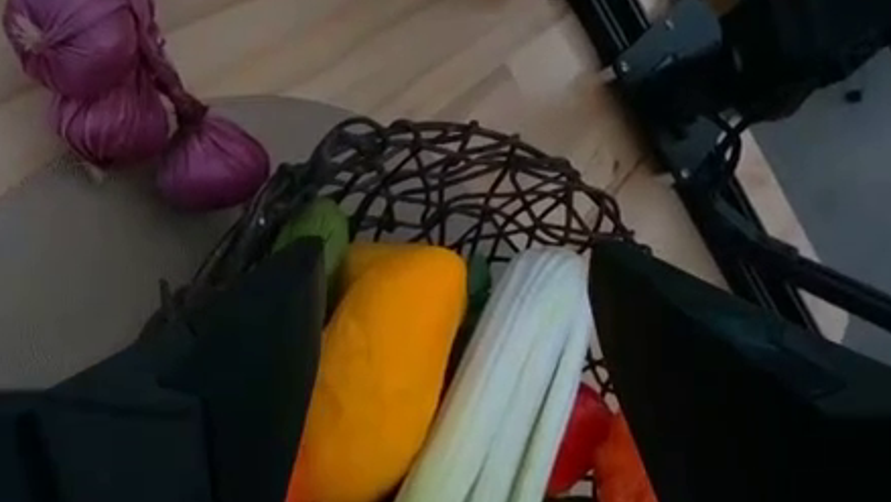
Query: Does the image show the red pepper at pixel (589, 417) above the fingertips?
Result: no
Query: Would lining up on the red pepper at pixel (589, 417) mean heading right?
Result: yes
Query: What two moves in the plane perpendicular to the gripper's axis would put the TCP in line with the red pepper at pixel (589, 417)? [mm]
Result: 82 right, 181 down
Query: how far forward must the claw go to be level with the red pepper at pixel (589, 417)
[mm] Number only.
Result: 170
